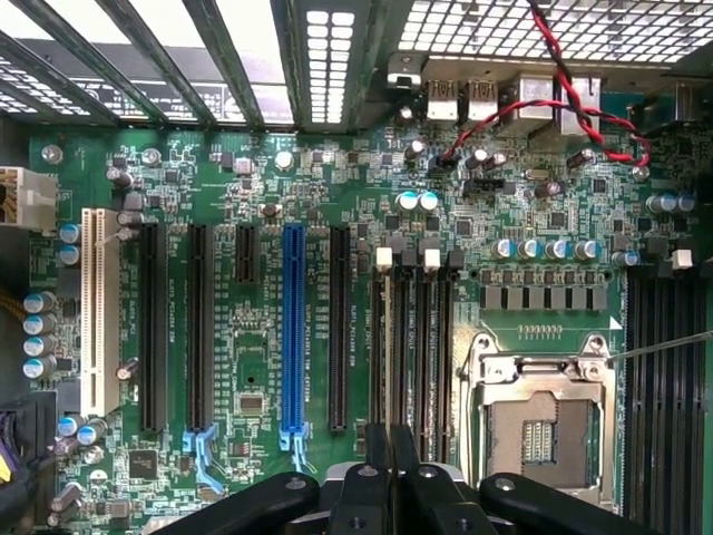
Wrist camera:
[request] Please determine how far apart the open metal processor socket at x=535, y=419 and the spot at x=627, y=376 are.
A) 1.1 inches B) 2.0 inches
[reply] B)
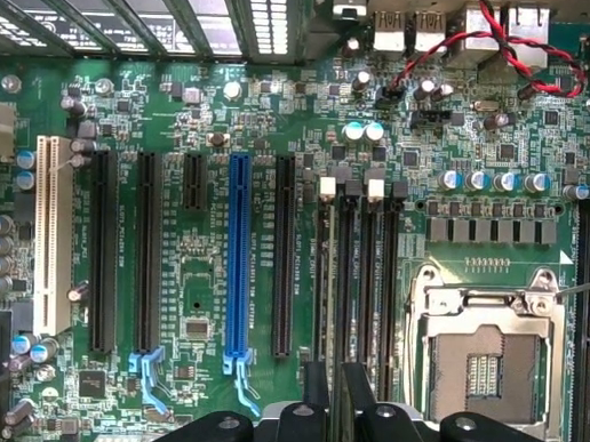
[request] Please determine how far apart the socket at x=489, y=358 and the spot at x=499, y=27 are.
A) 6.4 inches B) 13.5 inches
[reply] A)
